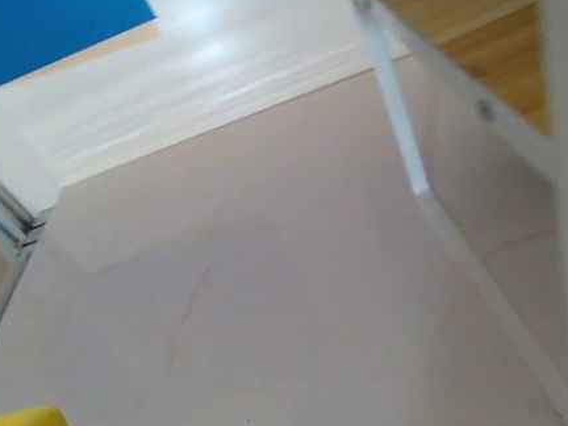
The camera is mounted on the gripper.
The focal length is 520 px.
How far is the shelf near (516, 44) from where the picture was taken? Roughly 16.8 cm
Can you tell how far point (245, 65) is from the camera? Roughly 54.2 cm
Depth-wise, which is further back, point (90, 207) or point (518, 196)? Point (90, 207)
